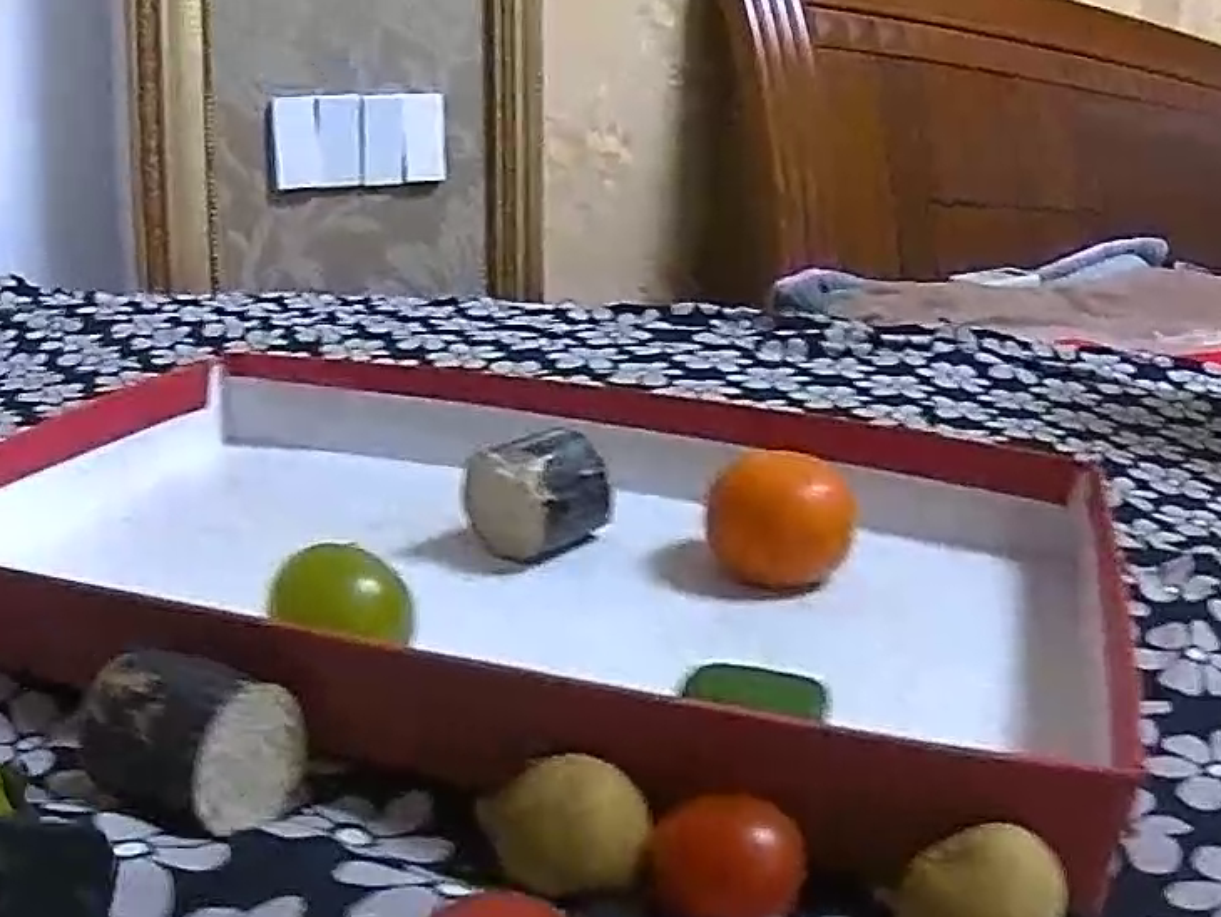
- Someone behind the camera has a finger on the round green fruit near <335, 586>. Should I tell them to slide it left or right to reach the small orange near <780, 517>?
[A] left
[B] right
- B
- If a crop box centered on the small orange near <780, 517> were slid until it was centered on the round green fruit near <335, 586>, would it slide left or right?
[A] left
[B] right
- A
